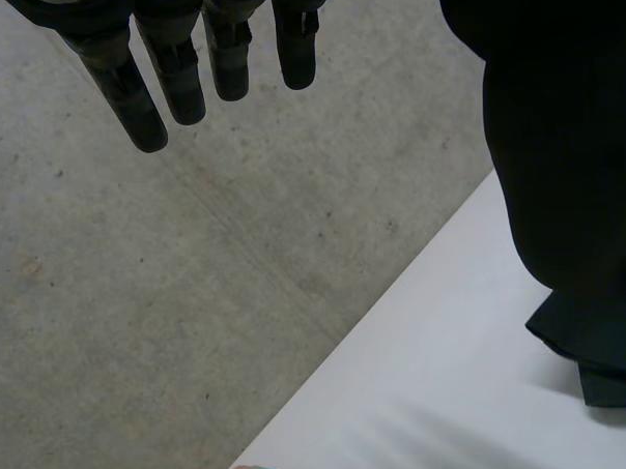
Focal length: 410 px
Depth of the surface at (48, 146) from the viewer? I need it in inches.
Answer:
23.2 inches, roughly.
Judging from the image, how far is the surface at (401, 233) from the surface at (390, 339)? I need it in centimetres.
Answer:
25.2 centimetres or so.
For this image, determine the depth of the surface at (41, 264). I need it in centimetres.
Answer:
I'd estimate 56.9 centimetres.
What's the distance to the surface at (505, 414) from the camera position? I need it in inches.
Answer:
Maybe 12.0 inches.
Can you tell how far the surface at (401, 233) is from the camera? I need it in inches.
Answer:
Roughly 29.4 inches from the viewpoint.
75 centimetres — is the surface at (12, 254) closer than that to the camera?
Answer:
yes
